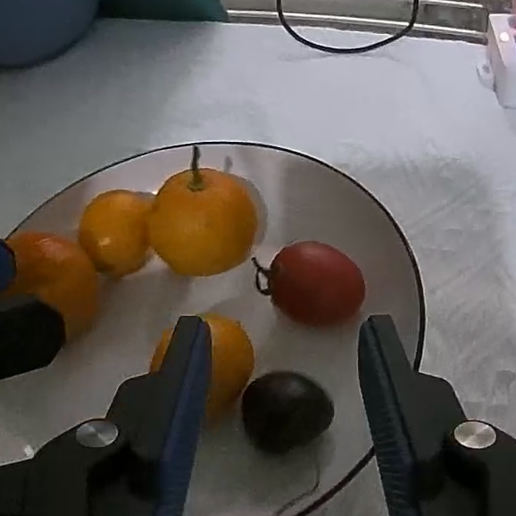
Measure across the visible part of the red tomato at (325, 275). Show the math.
True size ≈ 3.1 cm
Edges: (285, 315), (347, 254)
Apparent size = √((347 - 285)² + (315 - 254)²) = 87 px
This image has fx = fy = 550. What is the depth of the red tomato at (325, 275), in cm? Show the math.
Depth = focal length × true size / apparent size = 550 × 3.1 / 87 = 19.6 cm
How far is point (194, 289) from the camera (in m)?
0.220
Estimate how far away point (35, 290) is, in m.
0.189
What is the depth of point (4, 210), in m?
0.281
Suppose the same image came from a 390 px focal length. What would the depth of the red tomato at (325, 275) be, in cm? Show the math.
Depth = focal length × true size / apparent size = 390 × 3.1 / 87 = 13.9 cm
